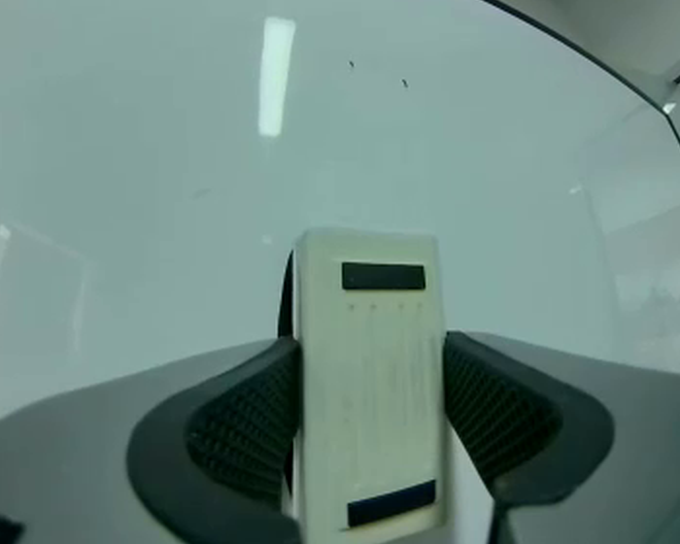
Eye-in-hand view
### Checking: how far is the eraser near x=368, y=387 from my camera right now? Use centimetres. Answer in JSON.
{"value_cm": 9.7}

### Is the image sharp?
No, it looks somewhat soft and blurry.

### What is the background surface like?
Smooth, glossy and whitish

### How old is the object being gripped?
Can't tell from the photo

